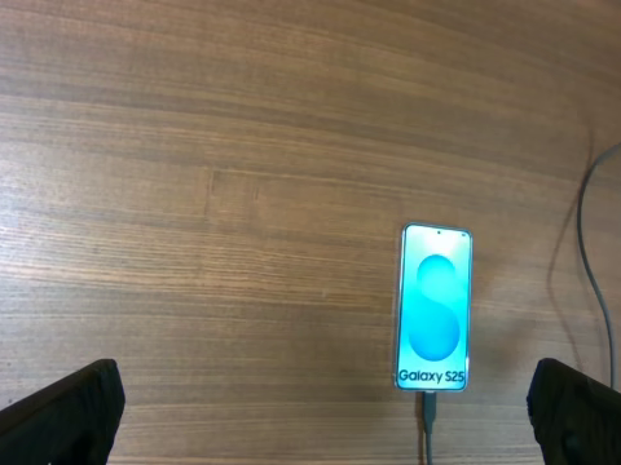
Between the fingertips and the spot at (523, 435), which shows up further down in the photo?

In the photo, the spot at (523, 435) appears further down.

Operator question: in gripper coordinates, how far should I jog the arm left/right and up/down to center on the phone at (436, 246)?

To line the gripper up with the phone at (436, 246) in its own frame, it should move 9.8 cm to the right and 10.7 cm down.

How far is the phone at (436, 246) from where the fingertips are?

Straight-line range from the fingertips to the phone: 30.6 cm.

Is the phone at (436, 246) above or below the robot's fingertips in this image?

The phone at (436, 246) appears above the robot's fingertips in the image.

